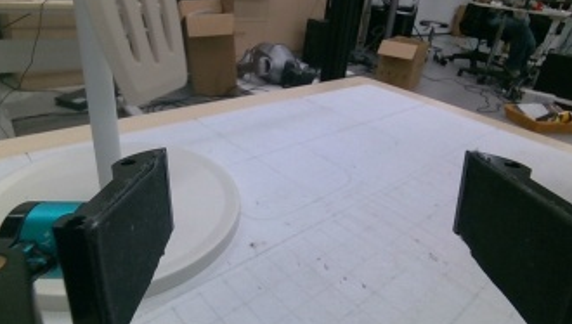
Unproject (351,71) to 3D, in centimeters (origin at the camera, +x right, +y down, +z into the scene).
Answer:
(59.0, -82.3, 342.5)

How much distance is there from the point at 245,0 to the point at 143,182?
3.155 meters

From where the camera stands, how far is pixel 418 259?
305mm

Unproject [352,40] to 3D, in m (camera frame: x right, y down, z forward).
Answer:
(0.274, -0.500, 1.543)

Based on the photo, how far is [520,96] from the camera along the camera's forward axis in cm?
313.3

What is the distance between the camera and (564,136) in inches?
97.30

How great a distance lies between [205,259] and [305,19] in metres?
3.492

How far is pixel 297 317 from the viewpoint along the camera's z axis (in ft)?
0.799

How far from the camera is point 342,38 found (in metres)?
1.506

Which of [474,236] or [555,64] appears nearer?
[474,236]

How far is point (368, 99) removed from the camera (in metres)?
0.667

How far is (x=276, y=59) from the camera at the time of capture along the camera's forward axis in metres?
2.675

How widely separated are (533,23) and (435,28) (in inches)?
42.84

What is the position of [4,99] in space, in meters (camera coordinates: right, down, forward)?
(-1.617, -0.358, 2.098)

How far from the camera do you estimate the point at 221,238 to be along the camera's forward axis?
288 millimetres

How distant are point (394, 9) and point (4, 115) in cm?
326.2

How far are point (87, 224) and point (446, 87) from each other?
3586 mm

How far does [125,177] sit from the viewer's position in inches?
3.17

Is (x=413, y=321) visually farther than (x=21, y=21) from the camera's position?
No

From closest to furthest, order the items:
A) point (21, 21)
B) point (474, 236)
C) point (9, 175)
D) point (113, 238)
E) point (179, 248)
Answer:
point (113, 238), point (474, 236), point (179, 248), point (9, 175), point (21, 21)

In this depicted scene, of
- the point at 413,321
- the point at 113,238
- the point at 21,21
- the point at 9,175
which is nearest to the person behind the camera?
the point at 113,238

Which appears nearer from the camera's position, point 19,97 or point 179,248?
point 179,248

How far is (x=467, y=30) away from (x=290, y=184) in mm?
4181
